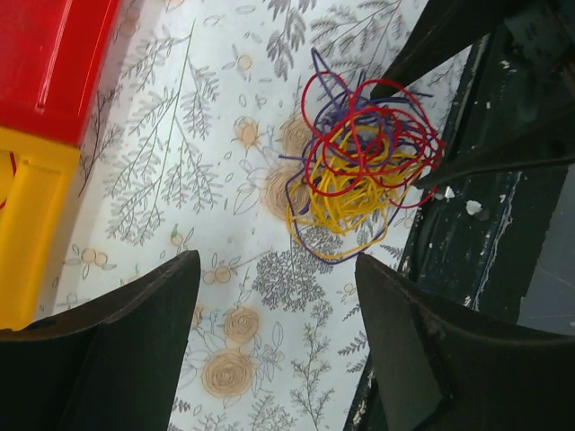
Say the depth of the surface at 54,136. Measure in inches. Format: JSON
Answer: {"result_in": 7}
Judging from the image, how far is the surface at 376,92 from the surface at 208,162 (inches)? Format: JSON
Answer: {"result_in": 5}
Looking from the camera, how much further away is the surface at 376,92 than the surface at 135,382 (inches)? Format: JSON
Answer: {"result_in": 5}
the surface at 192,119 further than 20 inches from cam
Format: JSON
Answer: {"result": false}
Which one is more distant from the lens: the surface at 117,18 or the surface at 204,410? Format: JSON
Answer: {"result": "surface at 204,410"}
